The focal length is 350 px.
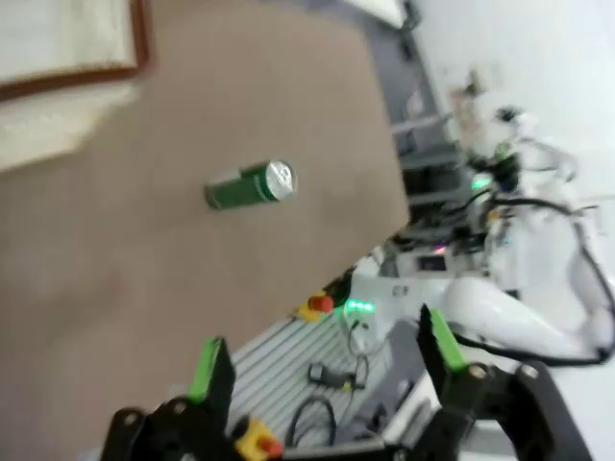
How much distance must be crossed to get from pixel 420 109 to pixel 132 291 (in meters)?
3.952

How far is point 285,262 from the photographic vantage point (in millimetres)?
592

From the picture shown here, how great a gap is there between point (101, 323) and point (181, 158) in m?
0.239

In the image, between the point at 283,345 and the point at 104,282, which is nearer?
the point at 104,282

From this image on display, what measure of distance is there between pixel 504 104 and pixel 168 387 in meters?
4.194

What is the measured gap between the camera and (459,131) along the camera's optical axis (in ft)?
6.919

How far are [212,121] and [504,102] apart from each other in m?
3.969

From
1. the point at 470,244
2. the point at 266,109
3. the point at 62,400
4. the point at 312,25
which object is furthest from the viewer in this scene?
the point at 470,244

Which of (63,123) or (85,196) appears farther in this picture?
(85,196)

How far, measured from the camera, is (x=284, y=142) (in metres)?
0.608

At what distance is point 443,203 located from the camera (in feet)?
9.016

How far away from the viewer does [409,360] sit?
3.009m

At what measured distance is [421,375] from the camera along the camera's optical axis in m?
3.196

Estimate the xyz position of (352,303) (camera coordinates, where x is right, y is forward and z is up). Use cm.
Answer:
(11.4, 90.3, -17.8)

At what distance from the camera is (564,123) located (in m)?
2.988

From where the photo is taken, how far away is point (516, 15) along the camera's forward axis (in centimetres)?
278.9

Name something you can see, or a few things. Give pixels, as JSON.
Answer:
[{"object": "red stop button", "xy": [314, 305]}]

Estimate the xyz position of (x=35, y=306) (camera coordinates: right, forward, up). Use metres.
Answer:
(-0.297, 0.290, -0.076)
